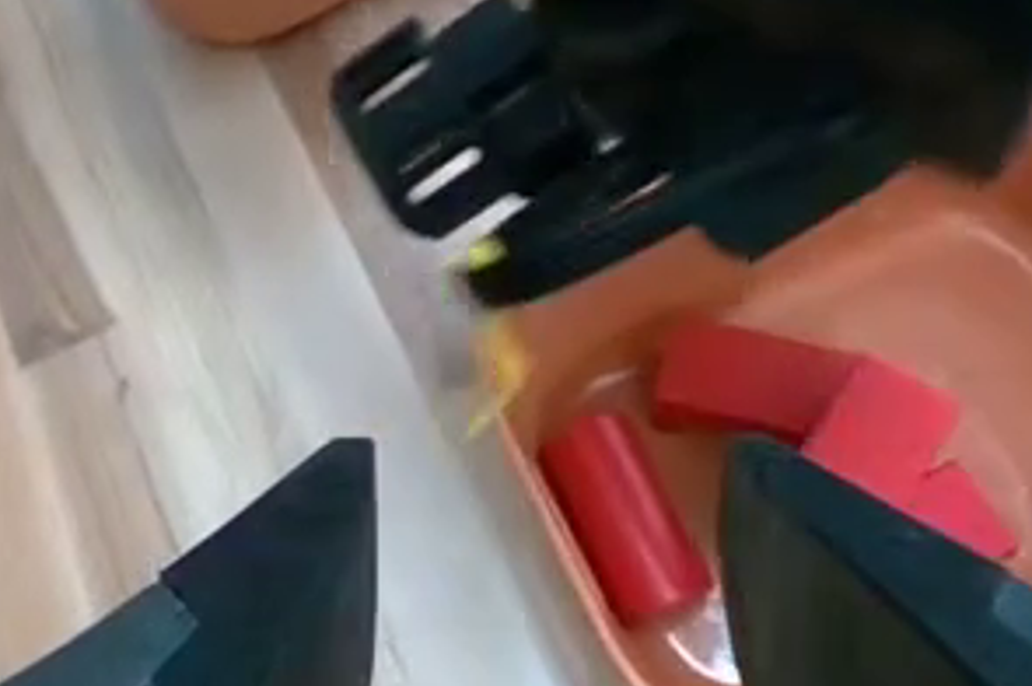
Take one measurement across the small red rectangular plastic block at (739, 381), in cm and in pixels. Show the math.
Real span ~ 5.4 cm
Edges: (654, 372), (835, 392)
Span in the image = sqrt((835 - 654)**2 + (392 - 372)**2) = 182 px
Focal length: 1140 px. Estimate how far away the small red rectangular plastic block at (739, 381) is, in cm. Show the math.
Depth = focal length * real span / span in the image = 1140 * 5.4 / 182 = 33.8 cm
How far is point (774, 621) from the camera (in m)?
0.091
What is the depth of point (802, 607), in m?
0.086
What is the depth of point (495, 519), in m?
0.369
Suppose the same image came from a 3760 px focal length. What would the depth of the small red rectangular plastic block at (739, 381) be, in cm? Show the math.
Depth = focal length * real span / span in the image = 3760 * 5.4 / 182 = 111.6 cm
